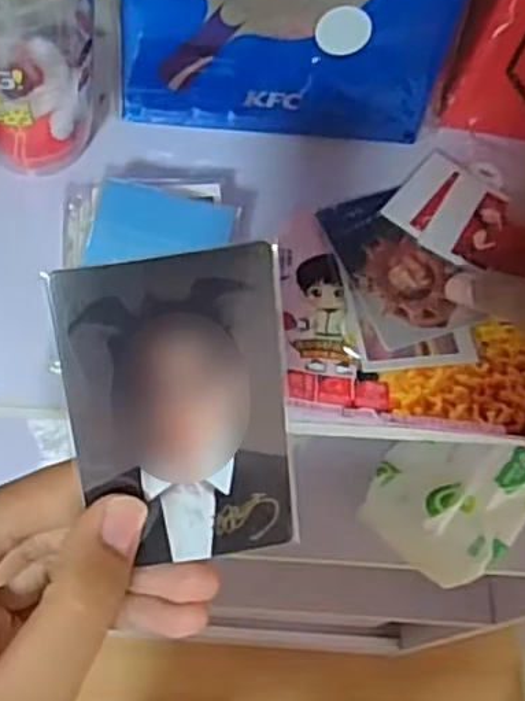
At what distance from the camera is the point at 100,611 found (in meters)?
0.199

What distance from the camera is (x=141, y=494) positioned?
0.210 metres

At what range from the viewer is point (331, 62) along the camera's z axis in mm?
411

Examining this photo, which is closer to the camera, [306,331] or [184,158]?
[306,331]

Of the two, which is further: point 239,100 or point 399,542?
point 399,542

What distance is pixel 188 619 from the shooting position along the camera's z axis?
0.219m

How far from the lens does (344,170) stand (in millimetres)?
445

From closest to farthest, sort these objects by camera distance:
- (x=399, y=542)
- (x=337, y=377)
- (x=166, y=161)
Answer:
(x=337, y=377)
(x=166, y=161)
(x=399, y=542)

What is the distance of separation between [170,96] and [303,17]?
0.078 meters

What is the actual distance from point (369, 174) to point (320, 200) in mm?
32

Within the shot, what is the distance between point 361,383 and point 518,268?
102mm

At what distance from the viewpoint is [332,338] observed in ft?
1.326

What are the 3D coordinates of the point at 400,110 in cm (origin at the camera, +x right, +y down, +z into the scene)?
(6.9, -12.4, 43.5)

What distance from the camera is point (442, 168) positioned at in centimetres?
44.8

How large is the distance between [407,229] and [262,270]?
9.58 inches

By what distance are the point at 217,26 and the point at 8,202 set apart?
0.471 ft

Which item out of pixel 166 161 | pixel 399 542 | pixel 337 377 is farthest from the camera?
pixel 399 542

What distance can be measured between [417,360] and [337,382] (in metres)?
0.039

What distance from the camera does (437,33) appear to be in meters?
0.395

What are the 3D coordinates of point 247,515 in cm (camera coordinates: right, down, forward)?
(-0.5, 4.4, 21.9)

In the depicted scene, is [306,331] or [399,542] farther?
[399,542]

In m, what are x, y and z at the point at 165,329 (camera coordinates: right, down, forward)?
(-0.025, -0.005, 0.197)

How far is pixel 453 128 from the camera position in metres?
0.482
